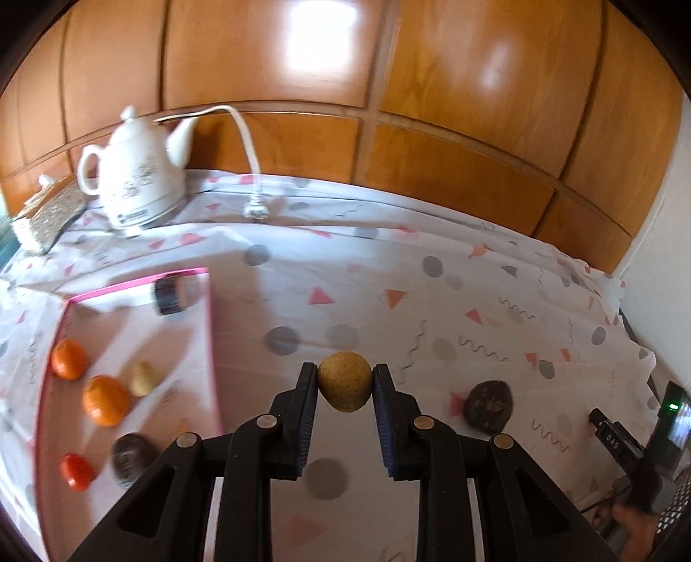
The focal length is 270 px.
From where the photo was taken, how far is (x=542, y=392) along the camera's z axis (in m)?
0.225

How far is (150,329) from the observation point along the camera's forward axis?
203mm

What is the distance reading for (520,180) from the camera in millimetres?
366

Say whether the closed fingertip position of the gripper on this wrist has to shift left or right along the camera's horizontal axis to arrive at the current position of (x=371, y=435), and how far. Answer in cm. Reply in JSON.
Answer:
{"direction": "right", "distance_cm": 2.1}

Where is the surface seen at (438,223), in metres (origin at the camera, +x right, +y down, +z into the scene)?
(0.152, -0.123, 0.393)

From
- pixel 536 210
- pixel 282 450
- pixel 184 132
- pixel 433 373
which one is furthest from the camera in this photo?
pixel 536 210

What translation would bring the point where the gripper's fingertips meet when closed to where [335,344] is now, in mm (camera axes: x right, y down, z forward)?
(-7, 3, 102)

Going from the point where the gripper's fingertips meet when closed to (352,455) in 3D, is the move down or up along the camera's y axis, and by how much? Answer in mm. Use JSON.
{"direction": "down", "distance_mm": 75}

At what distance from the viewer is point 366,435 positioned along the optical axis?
18.0 cm

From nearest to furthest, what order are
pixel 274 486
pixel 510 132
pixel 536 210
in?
pixel 274 486, pixel 510 132, pixel 536 210

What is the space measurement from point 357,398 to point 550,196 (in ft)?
1.762

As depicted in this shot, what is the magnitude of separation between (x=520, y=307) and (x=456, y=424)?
22.5cm

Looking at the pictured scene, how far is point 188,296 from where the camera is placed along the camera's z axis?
22.3cm

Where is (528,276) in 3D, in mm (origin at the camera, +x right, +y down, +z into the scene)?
(291, -40, 344)

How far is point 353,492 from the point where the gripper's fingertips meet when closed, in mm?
97

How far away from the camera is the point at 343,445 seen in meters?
0.171

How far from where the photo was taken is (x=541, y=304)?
31.6 centimetres

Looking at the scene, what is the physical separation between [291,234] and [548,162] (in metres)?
0.470

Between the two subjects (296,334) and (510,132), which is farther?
(510,132)

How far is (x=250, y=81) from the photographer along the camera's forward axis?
288 millimetres

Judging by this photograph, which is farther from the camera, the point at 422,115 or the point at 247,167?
the point at 247,167

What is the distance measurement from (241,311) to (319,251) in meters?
0.118

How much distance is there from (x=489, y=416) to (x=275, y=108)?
1.587ft

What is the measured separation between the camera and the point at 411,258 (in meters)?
0.331

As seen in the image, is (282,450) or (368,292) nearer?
(282,450)

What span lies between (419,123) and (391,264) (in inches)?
9.44

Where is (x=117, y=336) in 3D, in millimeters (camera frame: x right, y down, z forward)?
(-221, 35, 188)
